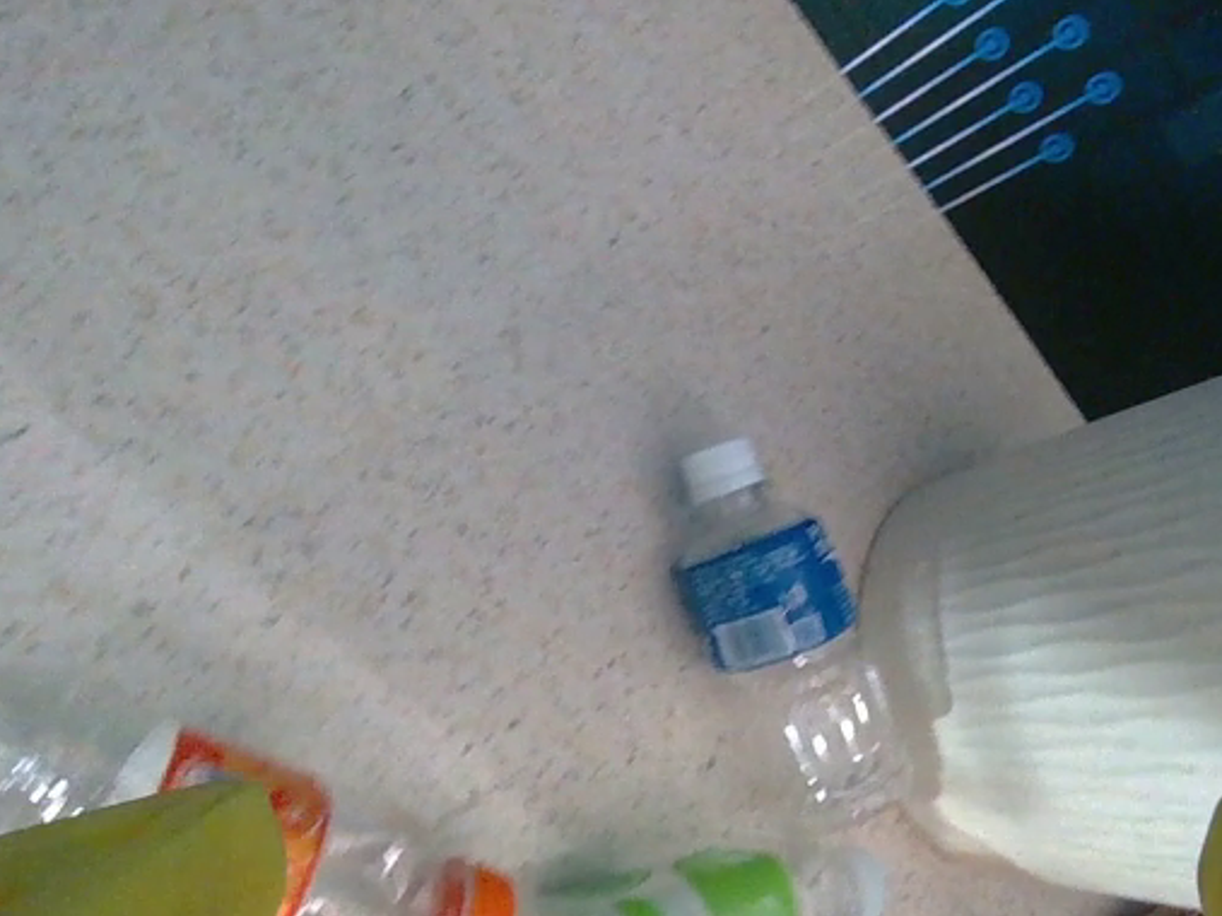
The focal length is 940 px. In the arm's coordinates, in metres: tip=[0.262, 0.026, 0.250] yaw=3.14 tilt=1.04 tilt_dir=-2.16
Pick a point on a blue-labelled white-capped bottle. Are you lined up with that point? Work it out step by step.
Blue-labelled white-capped bottle: at (770, 601)
Spot straight below the gripper: (155, 813)
Gap right in the image ≈ 0.187 m
Gap up in the image ≈ 0.081 m
Image right, in the arm's axes = (cos(yaw), sin(yaw)) = (cos(3.14), sin(3.14)) = (-1.000, 0.002)
Image up, in the arm's axes = (-sin(yaw), cos(yaw)) = (-0.002, -1.000)
Move = gap right · image right + gap up · image up = 0.187 · (-1.000, 0.002) + 0.081 · (-0.002, -1.000) = (-0.187, -0.081) m
Goal = tip + move = (0.262, 0.026) + (-0.187, -0.081) = (0.075, -0.055) m
Distance to move = √((-0.187)² + (-0.081)²) = 0.204 m
Lined up (within 0.02 m)? 0.204 ≥ 0.02, so no
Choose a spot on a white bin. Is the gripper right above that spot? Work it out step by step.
White bin: at (1112, 661)
Spot straight below the gripper: (155, 813)
Gap right in the image ≈ 0.286 m
Gap up in the image ≈ 0.058 m
Image right, in the arm's axes = (cos(yaw), sin(yaw)) = (cos(3.14), sin(3.14)) = (-1.000, 0.002)
Image up, in the arm's axes = (-sin(yaw), cos(yaw)) = (-0.002, -1.000)
Move = gap right · image right + gap up · image up = 0.286 · (-1.000, 0.002) + 0.058 · (-0.002, -1.000) = (-0.286, -0.057) m
Goal = tip + move = (0.262, 0.026) + (-0.286, -0.057) = (-0.024, -0.031) m
Distance to move = √((-0.286)² + (-0.057)²) = 0.292 m
Lined up (within 0.02 m)? 0.292 ≥ 0.02, so no
